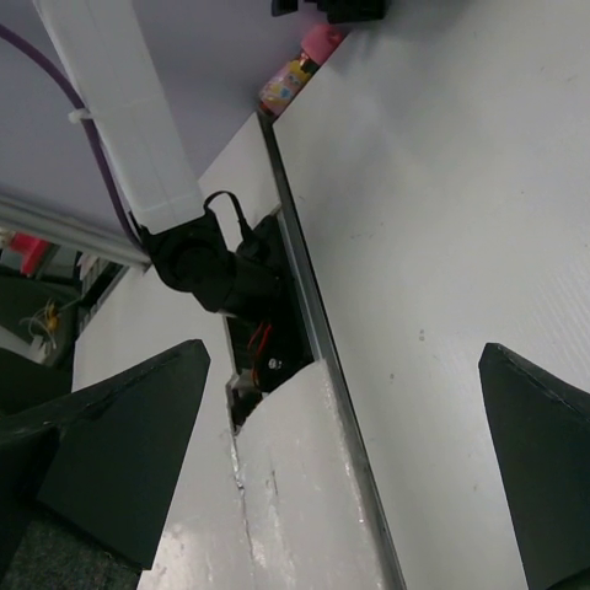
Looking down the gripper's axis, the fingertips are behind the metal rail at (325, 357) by 15.2 centimeters.
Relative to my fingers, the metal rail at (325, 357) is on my left.
